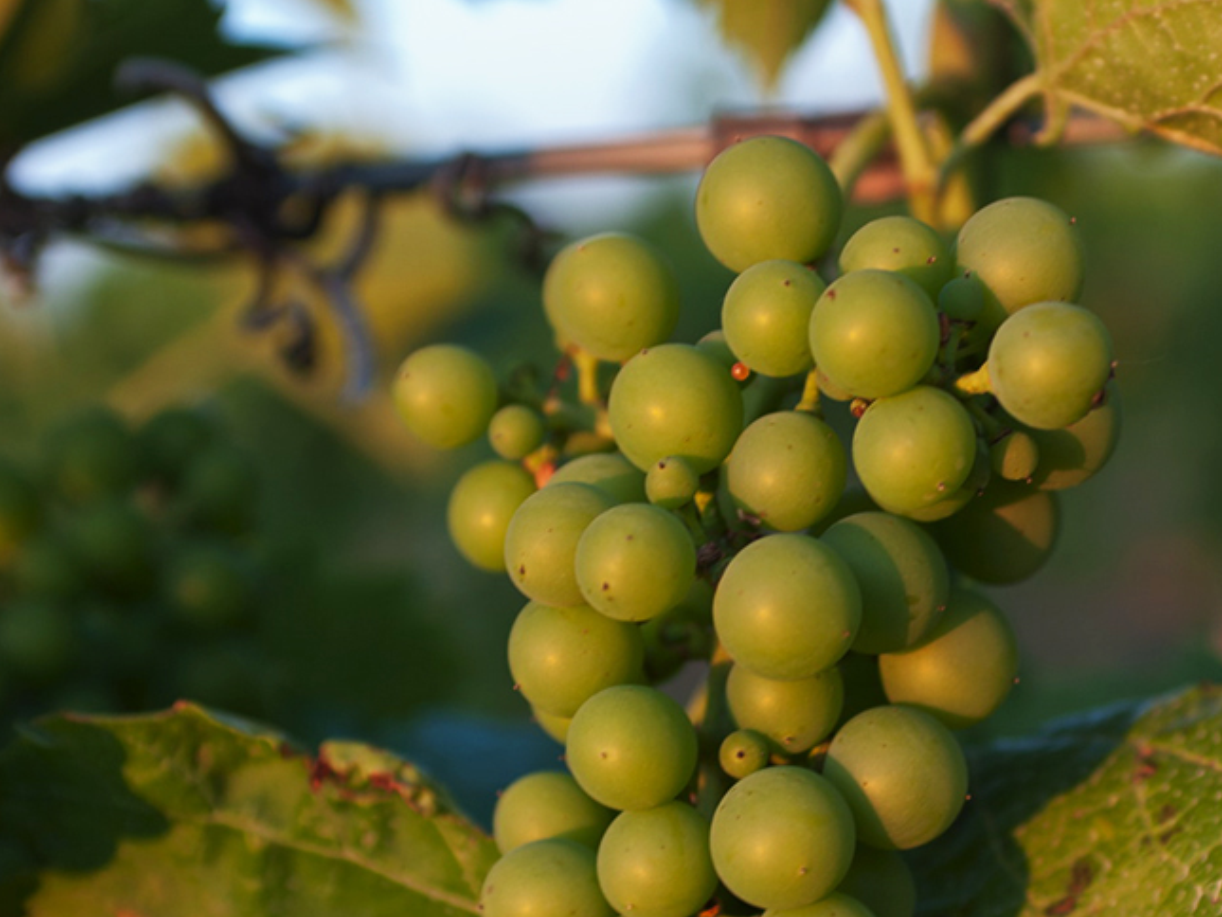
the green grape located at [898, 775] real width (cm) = 1.3
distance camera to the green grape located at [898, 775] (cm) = 22.3
